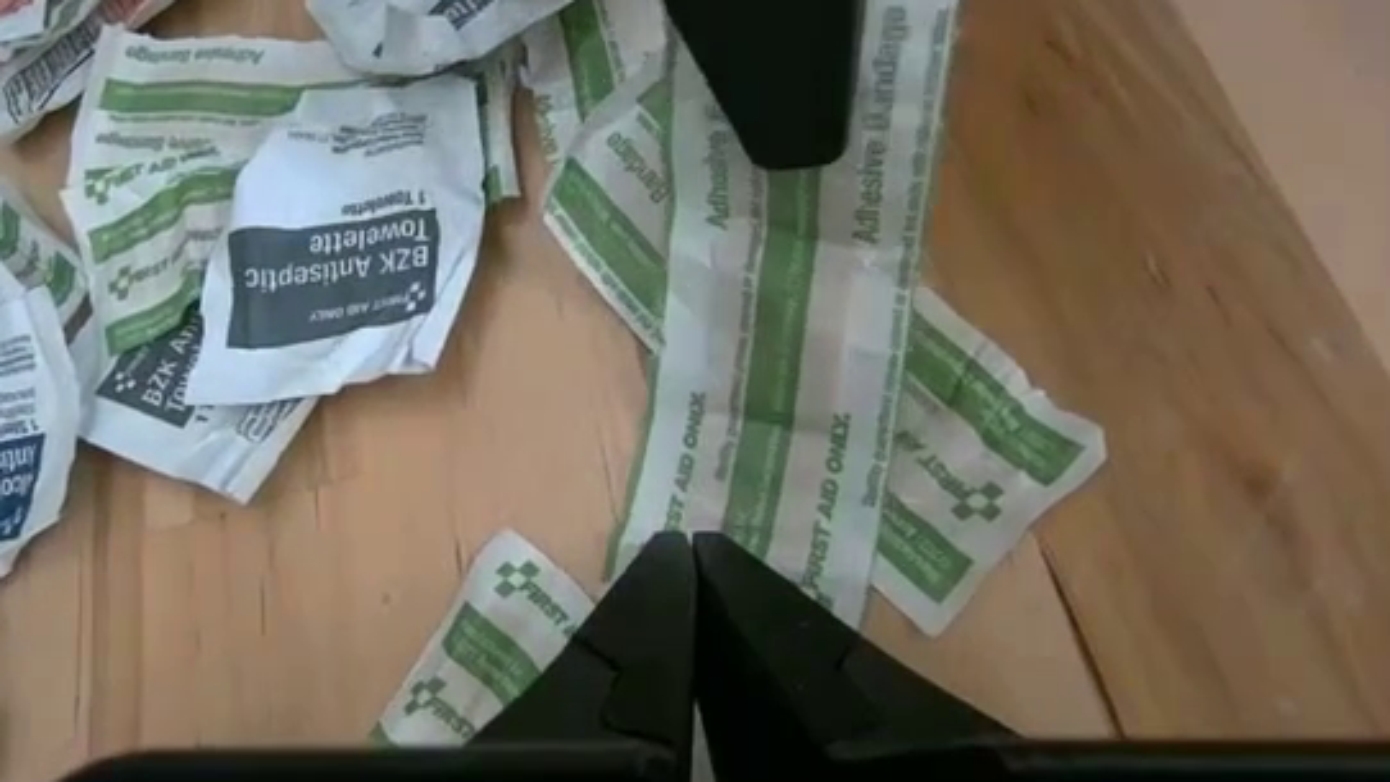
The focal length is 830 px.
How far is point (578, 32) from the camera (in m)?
0.14
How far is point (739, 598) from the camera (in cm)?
8.3
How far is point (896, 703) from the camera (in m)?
0.06
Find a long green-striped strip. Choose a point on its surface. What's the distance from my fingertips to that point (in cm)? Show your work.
Where the fingertips would meet: at (700, 561), depth: about 10.9 cm
Long green-striped strip: at (950, 373), depth: about 11.1 cm
Ahead = object depth - fingertip depth = 11.1 - 10.9 = 0.2 cm
Right of the fingertips: about 3.4 cm
Down from the fingertips: about -2.5 cm
Total distance = sqrt(ahead^2 + right^2 + down^2) = sqrt(0.2^2 + 3.4^2 + (-2.5)^2) = 4.2 cm
